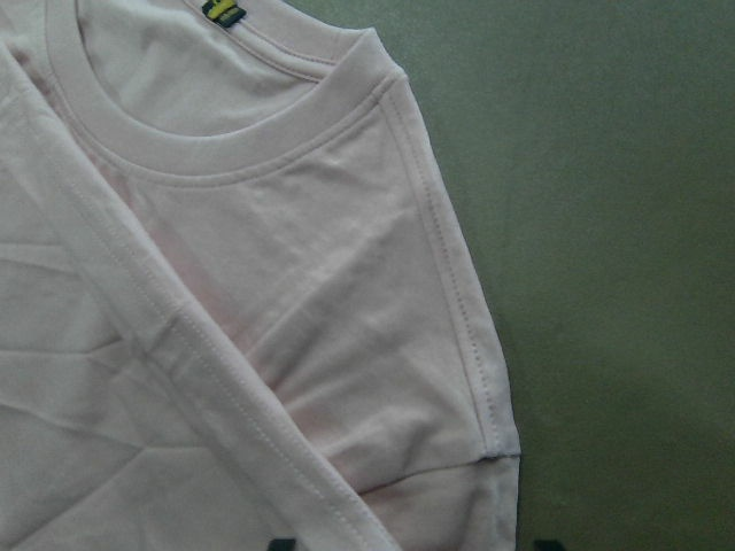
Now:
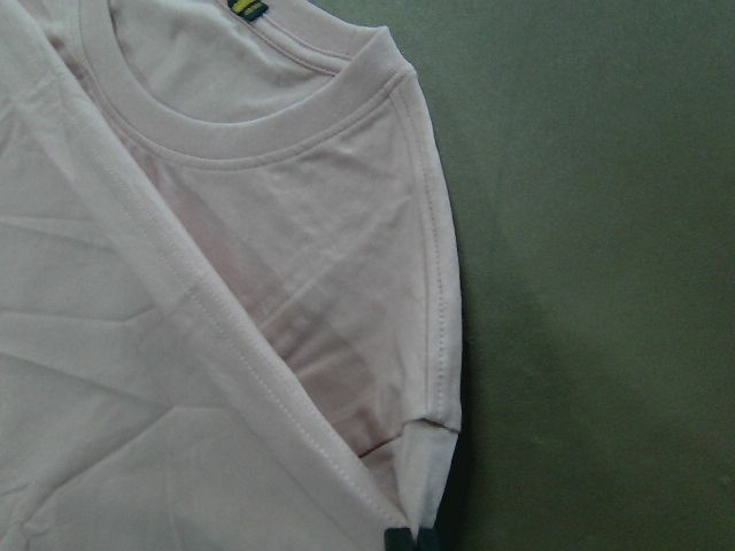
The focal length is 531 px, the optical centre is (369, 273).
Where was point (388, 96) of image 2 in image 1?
[378, 103]
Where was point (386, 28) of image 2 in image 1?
[373, 29]
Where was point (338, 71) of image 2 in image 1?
[322, 78]
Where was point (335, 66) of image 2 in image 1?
[319, 72]
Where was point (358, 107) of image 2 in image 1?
[345, 115]
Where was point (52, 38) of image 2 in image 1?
[16, 52]
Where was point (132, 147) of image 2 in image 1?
[102, 165]
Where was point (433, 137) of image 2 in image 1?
[427, 145]
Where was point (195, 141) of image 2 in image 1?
[170, 157]
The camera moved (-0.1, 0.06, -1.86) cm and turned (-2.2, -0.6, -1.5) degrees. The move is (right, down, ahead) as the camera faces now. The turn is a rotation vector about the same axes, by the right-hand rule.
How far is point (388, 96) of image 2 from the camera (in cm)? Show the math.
Match in image 1: (378, 103)
Lens distortion: small
Corrected for the turn = (378, 103) rotated by (2.2, 0.6, 1.5) degrees = (388, 81)
Parallax in y = 81 - 96 = -15 px
Pixels from centre = 81 - 273 = -192 px
Depth = (focal length × move down - pixels from centre × move ahead) / parallax = (531 × 0.06 - (-192) × (-1.86)) / (-15) = (31.86 - 357.12) / (-15) = -325.26 / (-15) = 21.7 cm
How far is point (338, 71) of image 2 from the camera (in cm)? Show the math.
Match in image 1: (322, 78)
Lens distortion: small
Corrected for the turn = (322, 78) rotated by (2.2, 0.6, 1.5) degrees = (332, 54)
Parallax in y = 54 - 71 = -17 px
Pixels from centre = 54 - 273 = -219 px
Depth = (focal length × move down - pixels from centre × move ahead) / parallax = (531 × 0.06 - (-219) × (-1.86)) / (-17) = (31.86 - 407.34) / (-17) = -375.48 / (-17) = 22.1 cm
